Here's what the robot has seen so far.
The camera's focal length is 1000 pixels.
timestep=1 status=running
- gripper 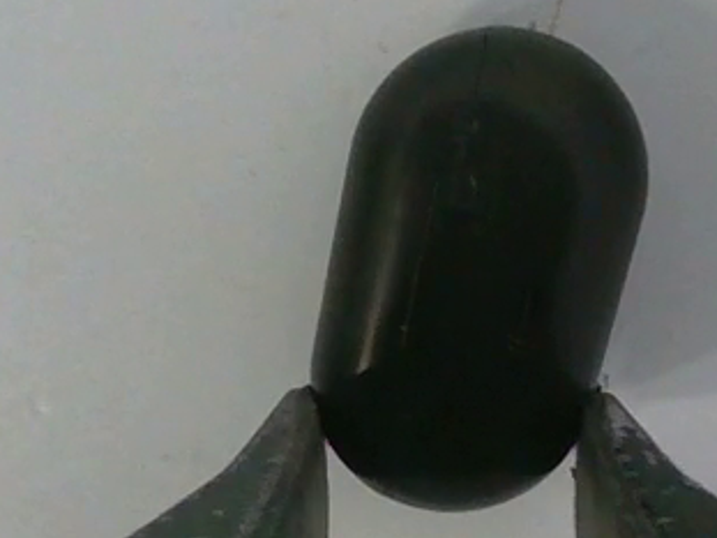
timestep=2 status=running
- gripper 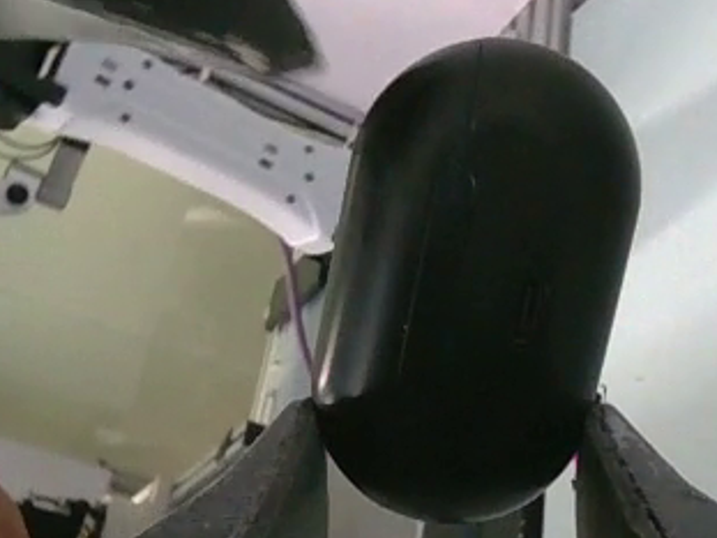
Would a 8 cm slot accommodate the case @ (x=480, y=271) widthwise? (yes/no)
yes
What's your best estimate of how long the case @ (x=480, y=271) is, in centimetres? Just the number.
6.4
